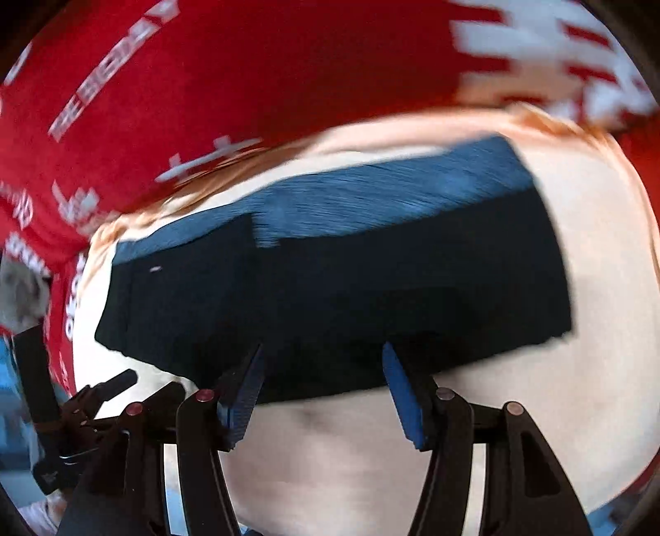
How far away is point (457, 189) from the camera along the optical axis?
178 millimetres

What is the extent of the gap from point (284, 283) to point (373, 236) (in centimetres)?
8.2

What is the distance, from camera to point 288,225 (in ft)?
0.74

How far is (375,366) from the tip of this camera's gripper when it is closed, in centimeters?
6.6

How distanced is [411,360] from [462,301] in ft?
0.27

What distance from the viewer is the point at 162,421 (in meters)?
0.06

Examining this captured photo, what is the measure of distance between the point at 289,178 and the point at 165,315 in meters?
0.22

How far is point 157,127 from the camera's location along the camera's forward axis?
0.20 meters

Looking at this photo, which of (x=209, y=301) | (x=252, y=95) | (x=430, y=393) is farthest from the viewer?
(x=209, y=301)

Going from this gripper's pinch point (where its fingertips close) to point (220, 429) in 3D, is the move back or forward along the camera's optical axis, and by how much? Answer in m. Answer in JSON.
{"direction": "back", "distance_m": 0.064}

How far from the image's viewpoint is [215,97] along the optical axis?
18.2 centimetres

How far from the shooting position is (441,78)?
16.3cm

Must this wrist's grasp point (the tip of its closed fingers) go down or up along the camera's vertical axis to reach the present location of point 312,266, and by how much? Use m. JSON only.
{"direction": "up", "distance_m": 0.048}

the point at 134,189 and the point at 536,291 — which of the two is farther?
the point at 134,189

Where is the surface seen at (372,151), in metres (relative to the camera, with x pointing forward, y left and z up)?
(0.233, -0.045, 0.130)

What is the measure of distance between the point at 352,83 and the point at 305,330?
0.22 meters

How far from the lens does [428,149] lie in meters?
0.21

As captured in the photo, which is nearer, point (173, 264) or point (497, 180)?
point (497, 180)

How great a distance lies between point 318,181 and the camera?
0.23m

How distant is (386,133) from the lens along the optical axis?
0.22 metres

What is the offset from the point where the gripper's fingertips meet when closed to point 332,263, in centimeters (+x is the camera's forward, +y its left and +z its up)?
(7.1, -0.3, 5.0)

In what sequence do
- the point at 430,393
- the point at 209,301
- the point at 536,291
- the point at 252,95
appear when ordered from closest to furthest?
the point at 430,393, the point at 536,291, the point at 252,95, the point at 209,301

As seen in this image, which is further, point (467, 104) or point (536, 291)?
point (467, 104)

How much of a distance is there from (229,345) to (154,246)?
0.23 meters

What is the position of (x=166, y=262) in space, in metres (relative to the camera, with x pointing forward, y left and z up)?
(0.296, 0.216, 0.024)

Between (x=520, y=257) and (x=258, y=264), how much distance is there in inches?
8.63

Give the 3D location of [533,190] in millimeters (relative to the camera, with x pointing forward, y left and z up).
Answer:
(154, -173, 76)
